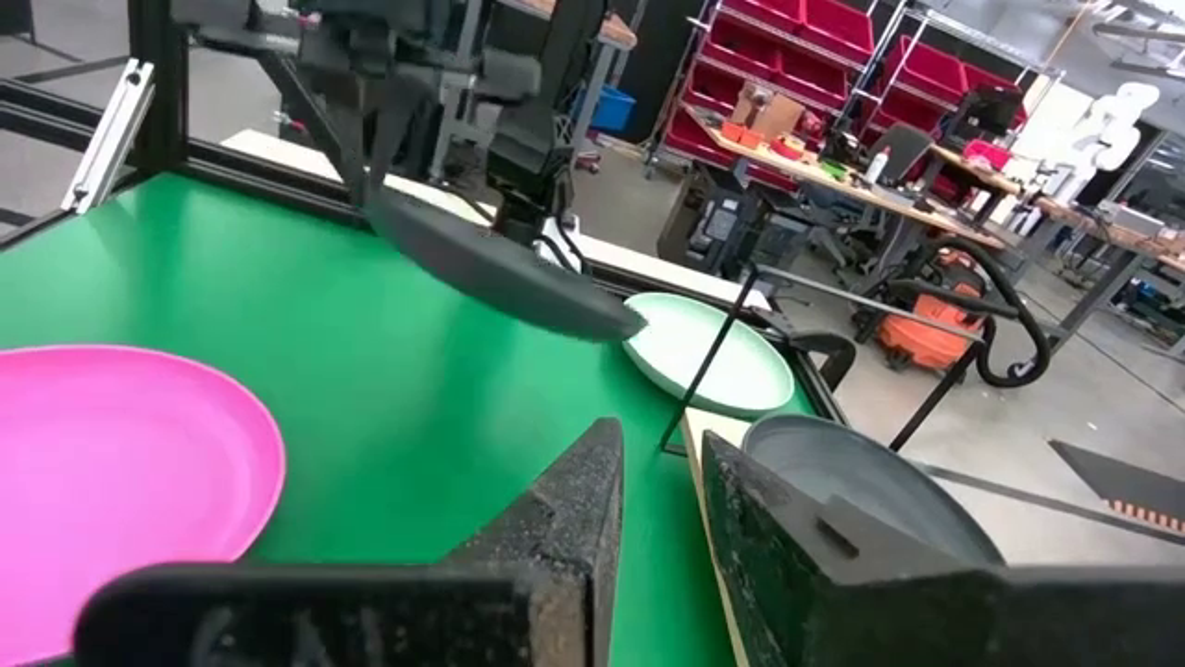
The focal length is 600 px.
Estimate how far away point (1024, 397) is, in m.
3.012
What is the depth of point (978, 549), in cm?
40.7
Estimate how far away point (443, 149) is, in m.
2.438
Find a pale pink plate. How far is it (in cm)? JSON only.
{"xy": [141, 445], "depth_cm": 32.1}
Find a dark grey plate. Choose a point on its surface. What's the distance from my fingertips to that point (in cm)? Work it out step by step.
Where the fingertips would meet: at (653, 437), depth ≈ 10.9 cm
Dark grey plate: at (834, 462), depth ≈ 46.2 cm
Forward = object depth - fingertip depth = 46.2 - 10.9 = 35.3 cm
Right of the fingertips ≈ 17.5 cm
Down from the fingertips ≈ 8.0 cm
Straight-line distance = √(forward² + right² + down²) = √(35.3² + 17.5² + 8.0²) = 40.2 cm
